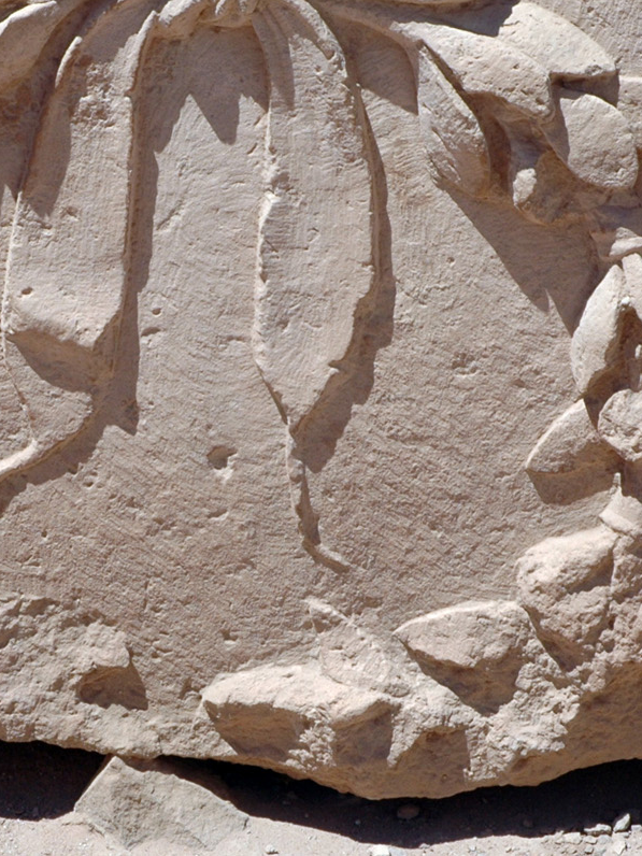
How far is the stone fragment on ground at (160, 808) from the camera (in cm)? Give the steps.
Opposite edges: (75, 805), (248, 818)
Real span ≈ 20.5 cm
Apparent span = sqrt((248 - 75)^2 + (818 - 805)^2) = 173 px
Focal length ≈ 1710 px
Depth = focal length * real span / apparent span = 1710 * 20.5 / 173 = 202.6 cm
